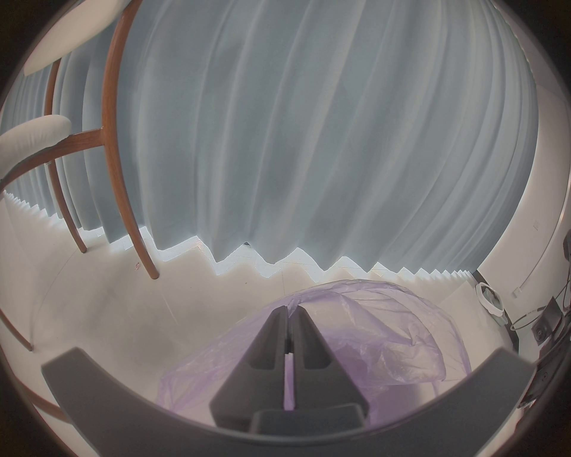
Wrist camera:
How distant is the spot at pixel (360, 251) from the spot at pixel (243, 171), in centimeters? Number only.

52.6

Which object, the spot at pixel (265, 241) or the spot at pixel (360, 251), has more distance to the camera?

spot at pixel (360, 251)

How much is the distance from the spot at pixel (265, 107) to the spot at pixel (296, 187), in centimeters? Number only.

19.3

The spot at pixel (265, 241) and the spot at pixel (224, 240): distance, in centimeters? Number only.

12.1

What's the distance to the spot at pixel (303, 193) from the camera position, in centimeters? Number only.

35.7

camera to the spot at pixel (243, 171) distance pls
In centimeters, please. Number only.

34.2

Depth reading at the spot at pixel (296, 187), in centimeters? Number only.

33.6

